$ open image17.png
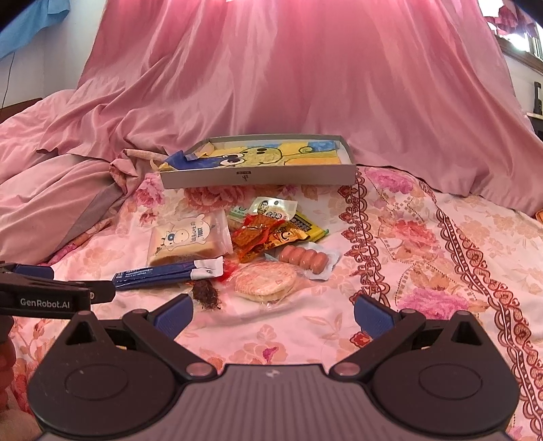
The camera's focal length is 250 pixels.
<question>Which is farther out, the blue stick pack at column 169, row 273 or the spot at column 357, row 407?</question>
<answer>the blue stick pack at column 169, row 273</answer>
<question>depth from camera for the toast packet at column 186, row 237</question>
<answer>The toast packet at column 186, row 237 sits about 36.0 cm away.</answer>
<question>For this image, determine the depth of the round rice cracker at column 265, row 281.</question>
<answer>Its depth is about 26.5 cm.</answer>
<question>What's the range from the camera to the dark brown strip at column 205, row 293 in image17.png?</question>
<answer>It's roughly 27.1 cm from the lens.</answer>
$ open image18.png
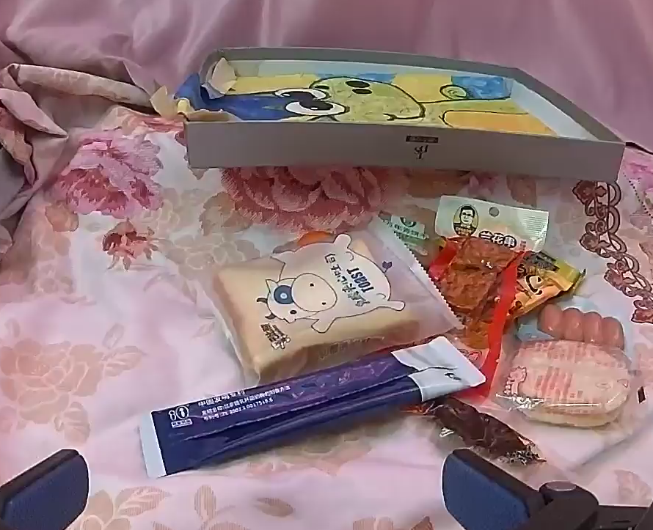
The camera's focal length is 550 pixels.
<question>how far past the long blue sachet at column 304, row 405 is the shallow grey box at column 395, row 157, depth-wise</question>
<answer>About 13.3 cm further away.</answer>
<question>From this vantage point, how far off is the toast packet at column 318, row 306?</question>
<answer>The camera is 31.5 cm from the toast packet at column 318, row 306.</answer>
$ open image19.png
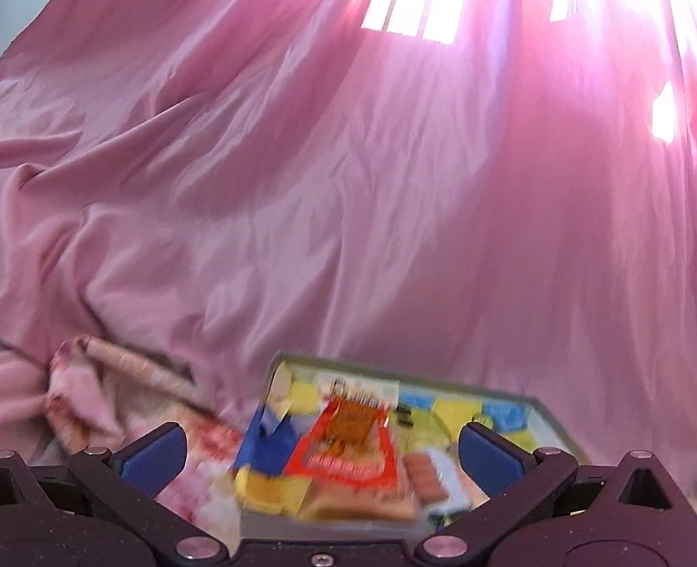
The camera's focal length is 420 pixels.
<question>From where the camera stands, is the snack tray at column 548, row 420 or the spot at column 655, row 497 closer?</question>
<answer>The spot at column 655, row 497 is the nearer one.</answer>
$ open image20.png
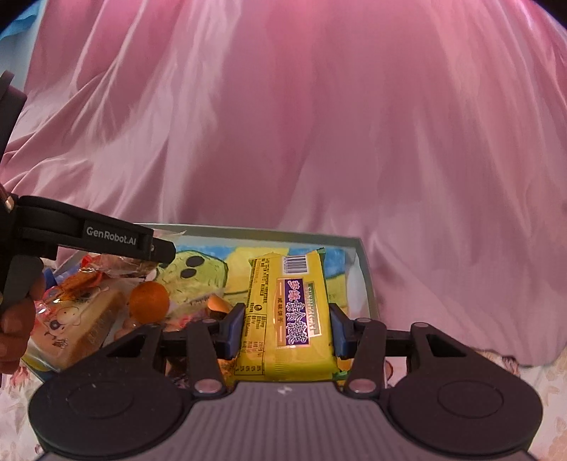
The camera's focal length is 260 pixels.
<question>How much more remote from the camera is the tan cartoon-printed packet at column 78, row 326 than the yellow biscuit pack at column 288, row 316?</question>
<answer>The tan cartoon-printed packet at column 78, row 326 is farther by 3.4 cm.</answer>
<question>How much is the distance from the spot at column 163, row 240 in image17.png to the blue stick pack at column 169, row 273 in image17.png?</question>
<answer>About 7.9 cm.</answer>
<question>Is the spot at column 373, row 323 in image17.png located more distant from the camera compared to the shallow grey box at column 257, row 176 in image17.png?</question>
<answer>No</answer>
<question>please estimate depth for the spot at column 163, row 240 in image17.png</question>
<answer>It's 35.9 cm away.</answer>
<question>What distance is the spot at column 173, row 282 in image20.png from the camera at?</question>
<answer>27.5 cm from the camera.</answer>
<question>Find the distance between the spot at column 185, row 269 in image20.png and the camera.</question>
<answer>Around 29.4 cm.</answer>
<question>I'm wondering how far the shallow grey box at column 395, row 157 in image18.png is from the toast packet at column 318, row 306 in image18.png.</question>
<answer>Close to 13.6 cm.</answer>
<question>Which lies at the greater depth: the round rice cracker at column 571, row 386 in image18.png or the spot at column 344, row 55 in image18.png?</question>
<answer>The spot at column 344, row 55 in image18.png, by depth.</answer>
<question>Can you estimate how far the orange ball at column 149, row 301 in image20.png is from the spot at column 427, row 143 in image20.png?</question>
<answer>About 39.8 cm.</answer>
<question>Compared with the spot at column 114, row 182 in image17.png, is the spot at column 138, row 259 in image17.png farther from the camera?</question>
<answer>No</answer>
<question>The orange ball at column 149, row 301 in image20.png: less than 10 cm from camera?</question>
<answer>No</answer>
